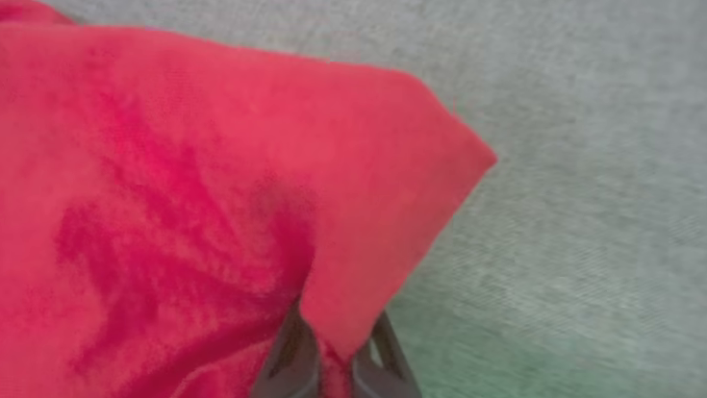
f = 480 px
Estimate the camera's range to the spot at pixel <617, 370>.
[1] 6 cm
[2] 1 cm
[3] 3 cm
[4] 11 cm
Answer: 4
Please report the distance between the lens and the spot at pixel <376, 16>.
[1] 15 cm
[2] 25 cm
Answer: 1
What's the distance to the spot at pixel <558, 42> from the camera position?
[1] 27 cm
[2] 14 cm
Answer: 2
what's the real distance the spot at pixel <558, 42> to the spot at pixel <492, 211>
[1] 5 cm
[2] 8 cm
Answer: 1
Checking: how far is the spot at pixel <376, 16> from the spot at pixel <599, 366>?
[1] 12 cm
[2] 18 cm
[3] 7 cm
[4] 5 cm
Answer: 1
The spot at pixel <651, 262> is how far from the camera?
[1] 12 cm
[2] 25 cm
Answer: 1
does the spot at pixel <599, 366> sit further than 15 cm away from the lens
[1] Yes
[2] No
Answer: 2
